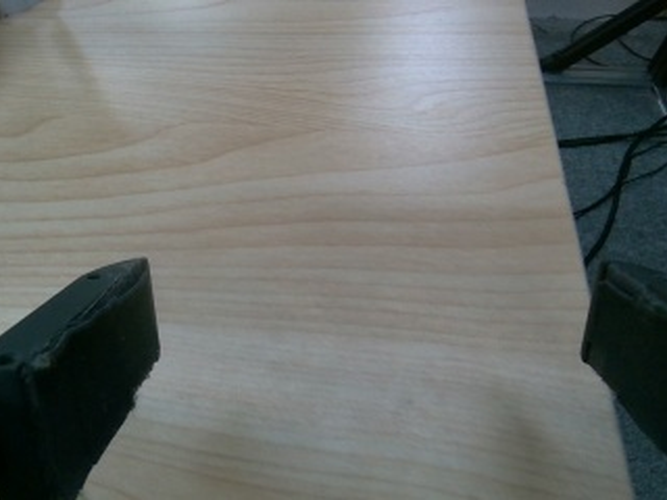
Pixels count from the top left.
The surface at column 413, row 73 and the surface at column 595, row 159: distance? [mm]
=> 1076
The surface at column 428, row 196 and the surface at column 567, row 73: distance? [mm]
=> 1329
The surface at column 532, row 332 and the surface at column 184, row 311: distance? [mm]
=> 100
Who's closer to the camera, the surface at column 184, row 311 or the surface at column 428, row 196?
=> surface at column 184, row 311
